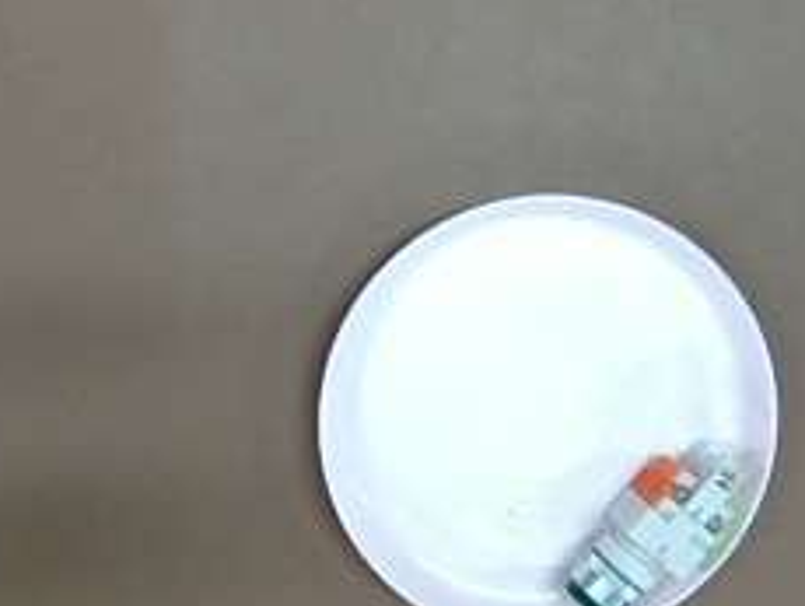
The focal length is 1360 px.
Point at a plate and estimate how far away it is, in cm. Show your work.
Pixel: (551, 341)
Edges: (320, 420), (775, 420)
Span in pixels = 775 − 320 = 455 px
Actual span ≈ 18.4 cm
Distance from the camera = focal length × actual span ÷ span in pixels = 1360 × 18.4 ÷ 455 = 55.0 cm
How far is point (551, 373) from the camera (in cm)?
56.1
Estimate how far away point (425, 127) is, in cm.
55.5
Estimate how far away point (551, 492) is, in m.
0.566
